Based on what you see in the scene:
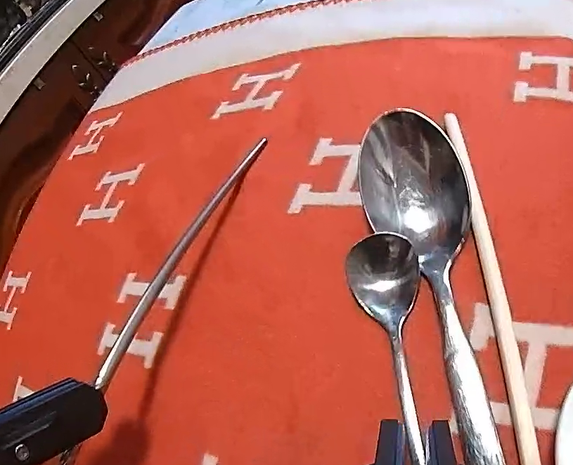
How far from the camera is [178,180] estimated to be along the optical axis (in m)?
0.24

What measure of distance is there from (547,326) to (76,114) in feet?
1.88

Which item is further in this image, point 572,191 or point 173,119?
point 173,119

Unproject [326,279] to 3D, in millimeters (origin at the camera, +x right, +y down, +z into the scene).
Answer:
(15, 17, 159)

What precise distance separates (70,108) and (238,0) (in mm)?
256

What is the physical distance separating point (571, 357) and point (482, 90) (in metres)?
0.13

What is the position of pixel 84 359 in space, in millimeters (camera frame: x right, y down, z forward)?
(-110, 58, 204)

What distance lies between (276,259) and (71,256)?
0.16 meters

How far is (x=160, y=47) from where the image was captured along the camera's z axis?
15.48 inches

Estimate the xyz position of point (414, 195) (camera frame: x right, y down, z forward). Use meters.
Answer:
(0.044, -0.014, 0.149)

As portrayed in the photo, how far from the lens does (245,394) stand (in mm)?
149

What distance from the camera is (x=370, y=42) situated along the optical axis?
0.24 m

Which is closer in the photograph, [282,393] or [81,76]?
[282,393]

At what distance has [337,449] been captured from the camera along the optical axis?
0.405 ft

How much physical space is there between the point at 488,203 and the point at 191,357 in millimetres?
130

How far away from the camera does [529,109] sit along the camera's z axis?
0.16 meters

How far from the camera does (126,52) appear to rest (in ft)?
1.88

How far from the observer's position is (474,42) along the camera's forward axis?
0.20 metres

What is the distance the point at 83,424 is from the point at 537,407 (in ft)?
0.50

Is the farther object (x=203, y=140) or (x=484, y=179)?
(x=203, y=140)

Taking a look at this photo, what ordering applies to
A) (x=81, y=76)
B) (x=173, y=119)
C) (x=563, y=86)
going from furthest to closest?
(x=81, y=76) → (x=173, y=119) → (x=563, y=86)

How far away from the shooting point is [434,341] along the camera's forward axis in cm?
12.8

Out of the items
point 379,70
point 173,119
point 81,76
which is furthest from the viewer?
point 81,76
